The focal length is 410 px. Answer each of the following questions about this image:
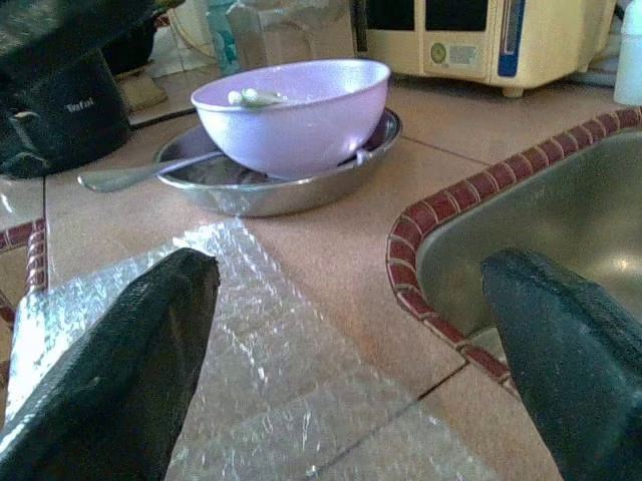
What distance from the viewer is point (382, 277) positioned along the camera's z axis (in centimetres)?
20.2

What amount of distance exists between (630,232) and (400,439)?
342 millimetres

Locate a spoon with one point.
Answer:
(140, 175)

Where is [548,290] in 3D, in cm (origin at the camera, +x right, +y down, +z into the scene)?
(4.1, 1.0, 7.2)

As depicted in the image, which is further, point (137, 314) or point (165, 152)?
point (165, 152)

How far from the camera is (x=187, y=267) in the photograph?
8.6 cm

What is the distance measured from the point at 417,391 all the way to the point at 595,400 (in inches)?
3.55

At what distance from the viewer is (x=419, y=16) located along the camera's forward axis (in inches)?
16.38

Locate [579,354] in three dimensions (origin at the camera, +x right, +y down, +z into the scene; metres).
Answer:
(0.041, 0.019, 0.064)

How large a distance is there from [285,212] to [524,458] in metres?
0.185

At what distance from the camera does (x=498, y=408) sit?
137 millimetres

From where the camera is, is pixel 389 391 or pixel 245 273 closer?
pixel 389 391

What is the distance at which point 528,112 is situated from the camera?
0.365m

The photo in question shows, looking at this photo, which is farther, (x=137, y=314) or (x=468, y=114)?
(x=468, y=114)

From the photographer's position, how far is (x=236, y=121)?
0.253 metres

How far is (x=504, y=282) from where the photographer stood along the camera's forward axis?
87mm

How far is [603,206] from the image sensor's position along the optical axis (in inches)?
13.76

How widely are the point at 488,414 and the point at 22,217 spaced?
14.53 inches
